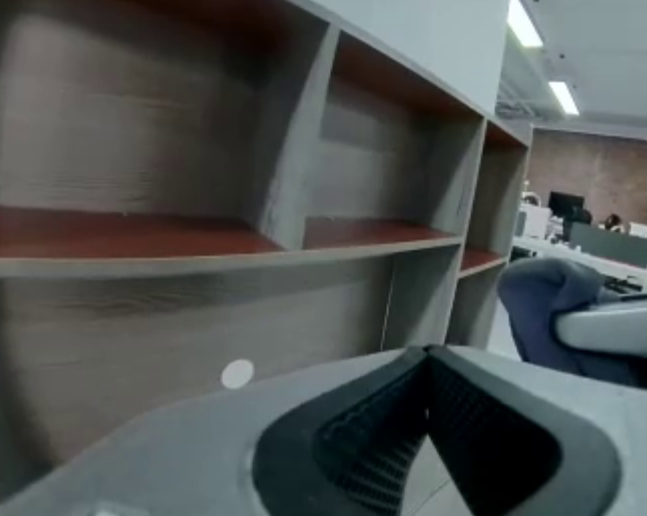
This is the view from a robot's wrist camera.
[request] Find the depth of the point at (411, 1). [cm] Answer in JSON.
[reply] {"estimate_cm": 39.7}
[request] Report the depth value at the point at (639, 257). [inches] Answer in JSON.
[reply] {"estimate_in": 59.2}
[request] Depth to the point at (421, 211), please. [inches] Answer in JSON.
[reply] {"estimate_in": 20.5}
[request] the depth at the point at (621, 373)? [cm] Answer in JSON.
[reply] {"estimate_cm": 12.9}
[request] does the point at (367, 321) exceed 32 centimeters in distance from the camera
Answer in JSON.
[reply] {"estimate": true}
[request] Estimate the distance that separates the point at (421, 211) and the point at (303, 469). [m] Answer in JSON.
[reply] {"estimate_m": 0.513}
